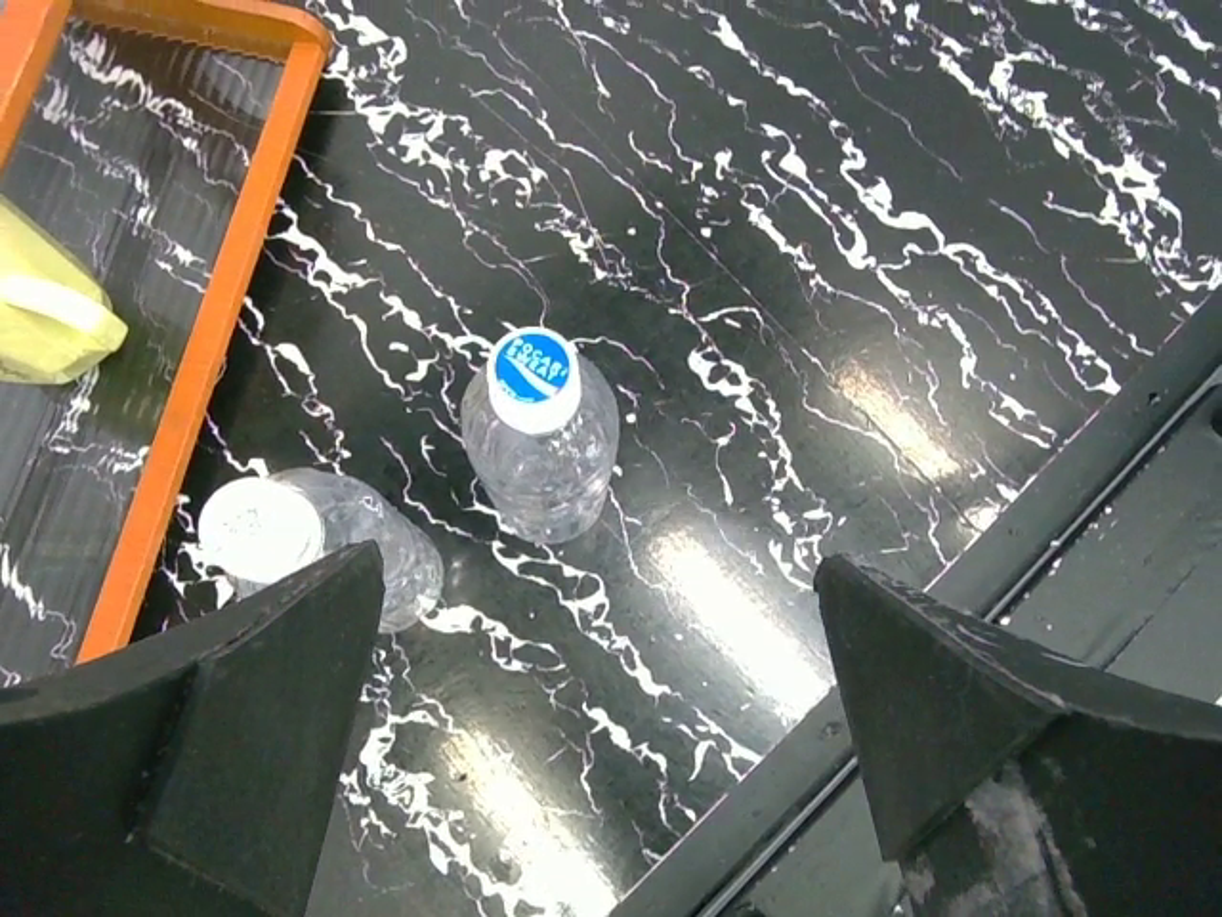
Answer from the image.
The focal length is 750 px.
Operator: Check whether the width of the white cap at pixel (531, 367) is under 10 millimetres.
Robot: no
